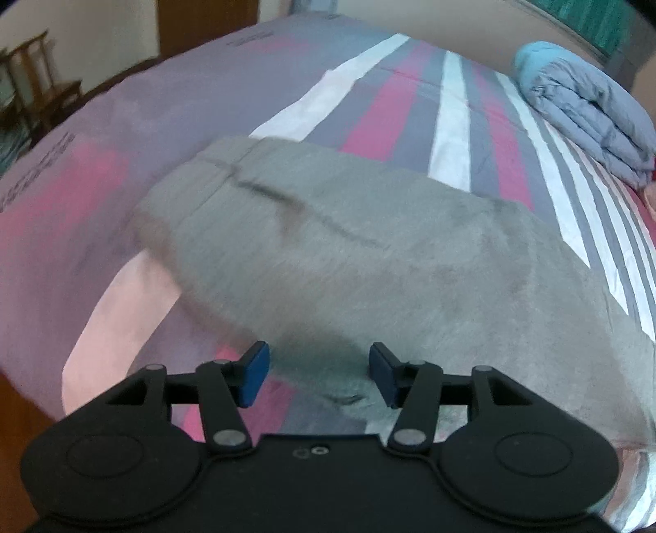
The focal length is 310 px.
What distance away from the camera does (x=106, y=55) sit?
1.213 meters

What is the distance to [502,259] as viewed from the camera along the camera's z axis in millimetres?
241

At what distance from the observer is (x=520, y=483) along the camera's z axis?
0.039 metres

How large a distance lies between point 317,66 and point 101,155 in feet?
1.351

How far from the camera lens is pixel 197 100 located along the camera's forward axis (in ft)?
1.138

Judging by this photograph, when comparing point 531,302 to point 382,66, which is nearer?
point 531,302

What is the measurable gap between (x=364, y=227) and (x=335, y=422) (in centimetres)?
14.2

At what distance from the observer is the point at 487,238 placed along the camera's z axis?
250mm

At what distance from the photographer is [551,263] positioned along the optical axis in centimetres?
25.0

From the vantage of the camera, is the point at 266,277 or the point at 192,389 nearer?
the point at 192,389

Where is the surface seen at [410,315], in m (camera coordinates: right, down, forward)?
(0.061, 0.027, 0.200)

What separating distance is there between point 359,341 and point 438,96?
0.525 meters

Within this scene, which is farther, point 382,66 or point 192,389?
point 382,66

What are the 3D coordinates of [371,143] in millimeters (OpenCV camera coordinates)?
(60, -156, 334)

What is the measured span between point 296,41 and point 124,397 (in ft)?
2.581

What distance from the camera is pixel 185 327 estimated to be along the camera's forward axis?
0.588 ft

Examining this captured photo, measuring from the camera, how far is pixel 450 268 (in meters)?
0.226
